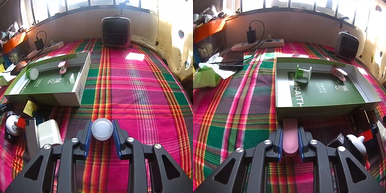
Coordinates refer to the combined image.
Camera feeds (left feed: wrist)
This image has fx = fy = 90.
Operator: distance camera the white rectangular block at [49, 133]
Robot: 0.106 meters.
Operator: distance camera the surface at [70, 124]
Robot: 0.135 meters.
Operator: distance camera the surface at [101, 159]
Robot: 0.097 meters.
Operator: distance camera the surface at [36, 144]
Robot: 0.094 meters.
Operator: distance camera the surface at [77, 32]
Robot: 0.451 meters.
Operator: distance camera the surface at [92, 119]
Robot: 0.137 meters.
